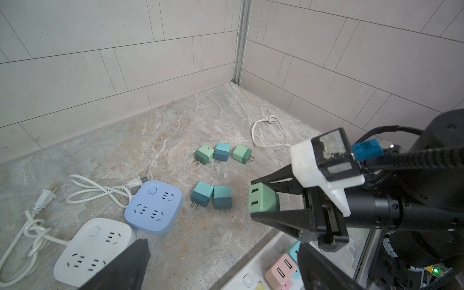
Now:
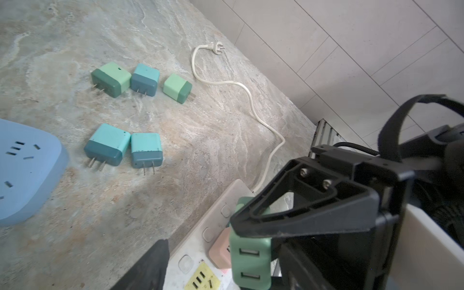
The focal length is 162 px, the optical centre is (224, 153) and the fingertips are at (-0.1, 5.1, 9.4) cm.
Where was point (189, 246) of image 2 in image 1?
[250, 268]
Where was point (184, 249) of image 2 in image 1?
[246, 269]
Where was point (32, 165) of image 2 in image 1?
[170, 204]
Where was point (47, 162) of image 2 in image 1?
[176, 203]
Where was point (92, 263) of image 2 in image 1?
[191, 267]
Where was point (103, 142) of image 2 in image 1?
[199, 192]
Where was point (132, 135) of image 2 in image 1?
[214, 187]
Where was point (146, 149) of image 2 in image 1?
[222, 196]
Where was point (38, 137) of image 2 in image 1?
[172, 189]
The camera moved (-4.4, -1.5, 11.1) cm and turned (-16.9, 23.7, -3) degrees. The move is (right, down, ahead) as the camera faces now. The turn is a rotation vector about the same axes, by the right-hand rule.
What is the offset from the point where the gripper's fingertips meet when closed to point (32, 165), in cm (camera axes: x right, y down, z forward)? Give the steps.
Same point in image 1: (170, 204)
Lens distortion: small
With the camera's turn undone = (170, 204) rotated by (16.9, -23.7, 3) degrees = (81, 155)
Disparity in x = 81 - 32 = 49 px
Pixels from centre = 81 - 224 = -143 px
Depth = (focal length * move right - pixels from centre * move ahead) / disparity = (162 * (-4.4) - (-143) * 11.1) / 49 = (-712.8 - (-1587.3)) / 49 = 874.5 / 49 = 17.8 cm
Right of the camera ~ -21.2 cm
Down from the camera ~ 1.1 cm
From the fingertips = (right, down, depth) - fingertips = (-21.2, 1.1, 17.8) - (-0.1, 5.1, 9.4) = (-21.1, -4.0, 8.4) cm
Between the fingers? no
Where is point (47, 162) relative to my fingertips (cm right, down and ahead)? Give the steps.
Same point in image 1: (176, 203)
Lens distortion: small
With the camera's turn undone = (176, 203) rotated by (16.9, -23.7, 3) degrees = (90, 154)
Disparity in x = 90 - 47 = 43 px
Pixels from centre = 90 - 224 = -134 px
Depth = (focal length * move right - pixels from centre * move ahead) / disparity = (162 * (-4.4) - (-134) * 11.1) / 43 = (-712.8 - (-1487.4)) / 43 = 774.6 / 43 = 18.0 cm
Right of the camera ~ -19.6 cm
Down from the camera ~ 0.8 cm
From the fingertips = (right, down, depth) - fingertips = (-19.6, 0.8, 18.0) - (-0.1, 5.1, 9.4) = (-19.5, -4.3, 8.6) cm
Between the fingers? no
